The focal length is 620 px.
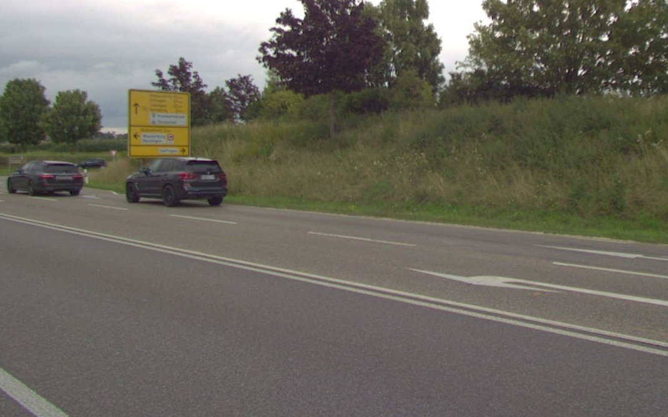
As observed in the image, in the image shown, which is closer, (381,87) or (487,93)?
(487,93)

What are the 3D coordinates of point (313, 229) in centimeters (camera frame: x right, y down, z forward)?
(-47, 47, 1508)

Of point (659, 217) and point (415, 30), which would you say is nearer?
point (659, 217)

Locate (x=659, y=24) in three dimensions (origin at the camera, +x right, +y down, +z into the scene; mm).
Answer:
(12540, -6857, 22346)

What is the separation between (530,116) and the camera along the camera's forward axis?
22125 mm

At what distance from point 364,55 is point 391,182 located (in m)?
9.58

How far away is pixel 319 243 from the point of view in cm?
1212

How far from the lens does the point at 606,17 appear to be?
82.8ft

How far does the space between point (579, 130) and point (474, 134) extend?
4.18 metres

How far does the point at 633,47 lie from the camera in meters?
25.8

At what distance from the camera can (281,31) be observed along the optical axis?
30.3 m

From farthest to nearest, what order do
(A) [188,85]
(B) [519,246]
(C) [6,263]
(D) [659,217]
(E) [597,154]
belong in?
(A) [188,85] → (E) [597,154] → (D) [659,217] → (B) [519,246] → (C) [6,263]

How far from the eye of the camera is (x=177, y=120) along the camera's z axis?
3924cm

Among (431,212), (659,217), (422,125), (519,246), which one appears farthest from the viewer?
(422,125)

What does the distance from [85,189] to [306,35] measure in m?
11.7

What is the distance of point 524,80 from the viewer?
1102 inches

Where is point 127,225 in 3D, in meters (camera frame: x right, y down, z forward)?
(-4.93, 0.37, 15.76)

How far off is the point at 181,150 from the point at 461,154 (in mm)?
22005

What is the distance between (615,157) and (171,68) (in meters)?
37.9

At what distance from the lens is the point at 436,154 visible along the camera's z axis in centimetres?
2320

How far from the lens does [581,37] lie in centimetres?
2533

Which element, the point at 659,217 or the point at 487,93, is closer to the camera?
the point at 659,217

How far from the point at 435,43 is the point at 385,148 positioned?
16.4 meters
